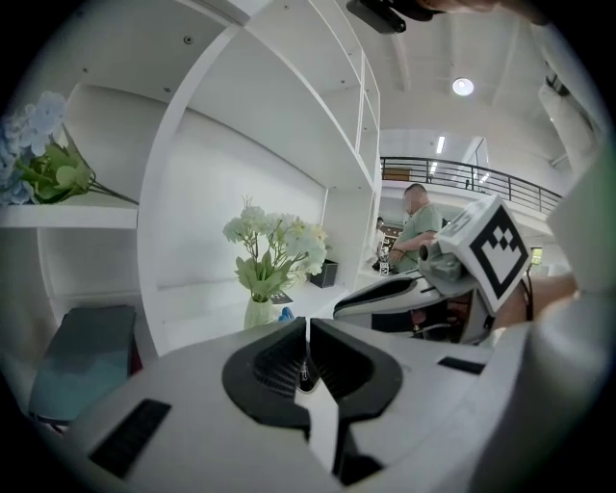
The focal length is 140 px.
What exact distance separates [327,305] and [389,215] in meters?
4.42

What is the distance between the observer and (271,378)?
0.06m

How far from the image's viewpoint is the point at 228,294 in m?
0.40

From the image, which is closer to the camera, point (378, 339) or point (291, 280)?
point (378, 339)

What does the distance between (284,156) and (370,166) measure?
416 mm

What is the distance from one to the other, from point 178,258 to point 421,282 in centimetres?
45.0

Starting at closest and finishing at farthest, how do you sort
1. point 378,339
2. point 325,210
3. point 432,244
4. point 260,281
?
1. point 378,339
2. point 432,244
3. point 260,281
4. point 325,210

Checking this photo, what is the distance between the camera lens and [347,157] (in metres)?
0.39

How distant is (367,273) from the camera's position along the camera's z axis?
1.17 meters

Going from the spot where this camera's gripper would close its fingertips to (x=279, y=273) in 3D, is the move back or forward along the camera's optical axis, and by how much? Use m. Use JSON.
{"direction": "forward", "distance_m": 0.090}

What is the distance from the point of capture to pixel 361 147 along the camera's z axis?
62.6 cm

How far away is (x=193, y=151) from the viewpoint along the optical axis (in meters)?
0.25

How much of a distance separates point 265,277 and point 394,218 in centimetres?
470.1

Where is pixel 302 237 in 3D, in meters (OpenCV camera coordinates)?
(-0.006, -0.012, 0.194)

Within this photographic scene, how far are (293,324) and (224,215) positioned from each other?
14.69 inches

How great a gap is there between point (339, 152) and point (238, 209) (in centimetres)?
33.8

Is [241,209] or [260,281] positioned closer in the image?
[260,281]

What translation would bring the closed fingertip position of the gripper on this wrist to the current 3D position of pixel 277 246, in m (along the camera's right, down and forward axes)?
(-0.049, -0.053, 0.090)

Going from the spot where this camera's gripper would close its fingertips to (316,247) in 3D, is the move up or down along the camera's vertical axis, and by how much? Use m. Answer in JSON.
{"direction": "up", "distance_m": 0.051}

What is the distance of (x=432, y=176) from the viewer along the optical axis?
314.2 centimetres

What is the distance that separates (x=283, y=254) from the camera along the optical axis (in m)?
0.21

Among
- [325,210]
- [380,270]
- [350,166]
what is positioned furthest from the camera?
[380,270]

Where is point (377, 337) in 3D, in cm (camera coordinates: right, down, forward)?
(4.0, 5.1, 6.9)

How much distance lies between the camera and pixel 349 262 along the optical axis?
697mm

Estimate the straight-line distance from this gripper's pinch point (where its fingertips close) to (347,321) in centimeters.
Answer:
4.3

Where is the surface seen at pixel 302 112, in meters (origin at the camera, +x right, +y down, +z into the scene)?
(-0.009, -0.278, 0.237)
